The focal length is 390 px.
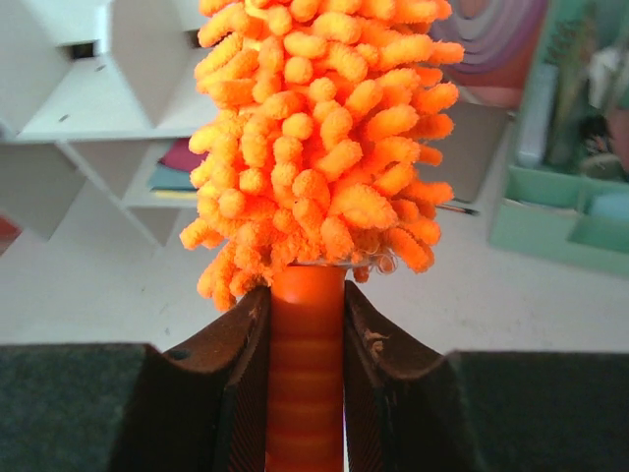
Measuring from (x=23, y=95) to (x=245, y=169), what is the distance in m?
0.49

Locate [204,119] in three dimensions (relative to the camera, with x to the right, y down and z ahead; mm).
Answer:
(-112, -124, 399)

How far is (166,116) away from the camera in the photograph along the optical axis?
415 mm

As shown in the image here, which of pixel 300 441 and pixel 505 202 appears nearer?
pixel 300 441

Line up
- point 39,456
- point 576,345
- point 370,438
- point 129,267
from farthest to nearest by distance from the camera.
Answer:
point 129,267, point 576,345, point 370,438, point 39,456

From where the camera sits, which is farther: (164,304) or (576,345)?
(164,304)

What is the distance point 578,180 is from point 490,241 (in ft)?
0.41

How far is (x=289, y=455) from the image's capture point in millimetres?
111

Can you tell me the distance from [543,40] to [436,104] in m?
0.54

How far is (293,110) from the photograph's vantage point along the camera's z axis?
11.6 cm

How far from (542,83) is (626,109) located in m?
0.11

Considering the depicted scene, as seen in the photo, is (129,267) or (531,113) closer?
(531,113)

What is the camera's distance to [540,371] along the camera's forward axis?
0.03m

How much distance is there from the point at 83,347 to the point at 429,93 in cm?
12.2

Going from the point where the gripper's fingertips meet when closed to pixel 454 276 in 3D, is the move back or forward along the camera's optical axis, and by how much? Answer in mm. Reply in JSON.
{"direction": "forward", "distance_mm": 369}

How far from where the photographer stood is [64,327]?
593 millimetres

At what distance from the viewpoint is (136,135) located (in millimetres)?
420

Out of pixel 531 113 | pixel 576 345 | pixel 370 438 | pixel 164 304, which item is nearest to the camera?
pixel 370 438

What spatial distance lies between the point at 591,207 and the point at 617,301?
116 mm

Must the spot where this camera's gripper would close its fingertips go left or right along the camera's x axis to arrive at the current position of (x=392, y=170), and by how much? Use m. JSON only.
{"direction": "right", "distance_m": 0.026}

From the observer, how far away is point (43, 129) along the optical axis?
44.7cm

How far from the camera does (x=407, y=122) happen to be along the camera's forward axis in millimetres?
112

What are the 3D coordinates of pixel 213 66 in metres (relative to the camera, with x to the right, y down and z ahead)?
(-0.034, -0.060, 0.133)

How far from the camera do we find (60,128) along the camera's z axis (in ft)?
1.45

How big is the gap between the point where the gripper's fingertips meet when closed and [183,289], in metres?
0.48

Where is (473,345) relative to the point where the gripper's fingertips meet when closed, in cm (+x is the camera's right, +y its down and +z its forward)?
(19.4, 10.9, 31.7)

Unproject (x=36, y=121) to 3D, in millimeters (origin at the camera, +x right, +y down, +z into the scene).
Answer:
(-329, -141, 459)
